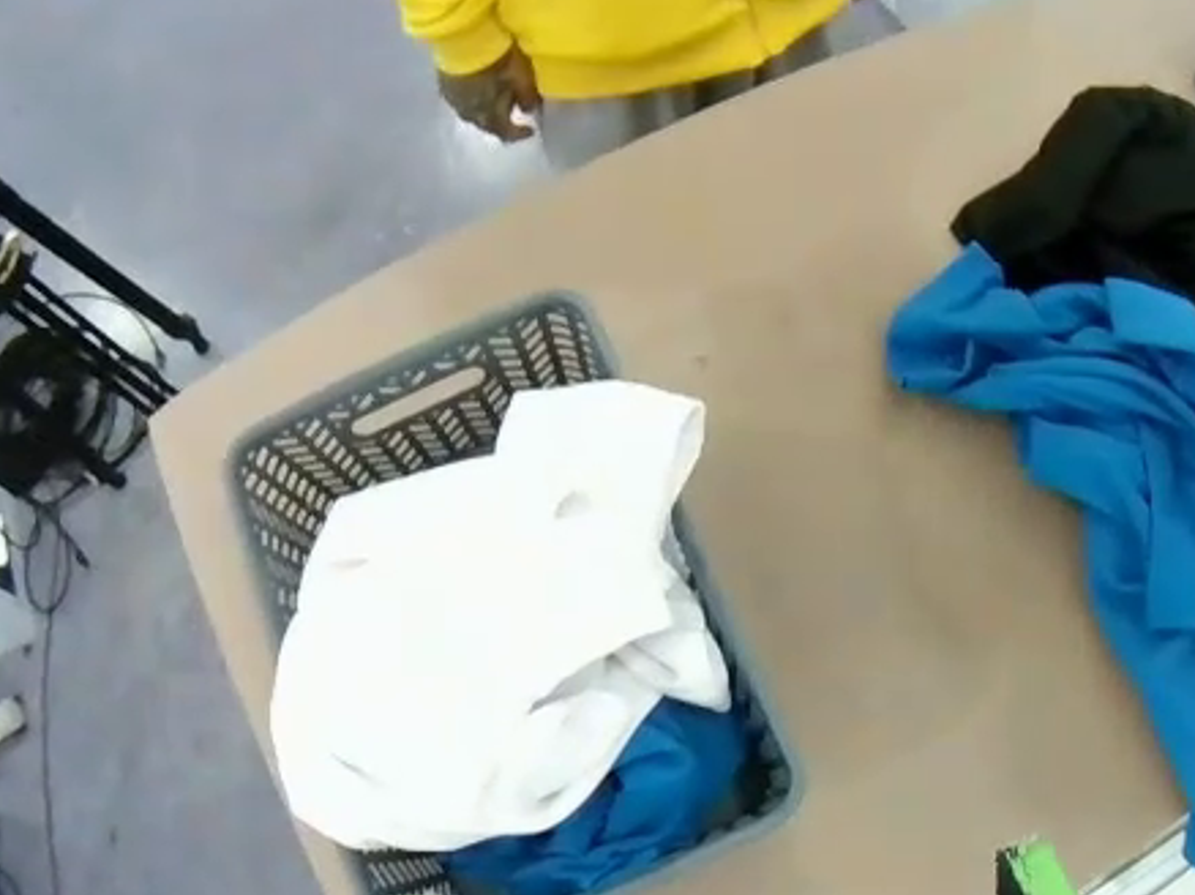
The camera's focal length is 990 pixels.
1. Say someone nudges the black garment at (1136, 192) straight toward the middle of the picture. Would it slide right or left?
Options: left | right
left
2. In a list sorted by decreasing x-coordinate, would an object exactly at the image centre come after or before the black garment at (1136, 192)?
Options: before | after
after
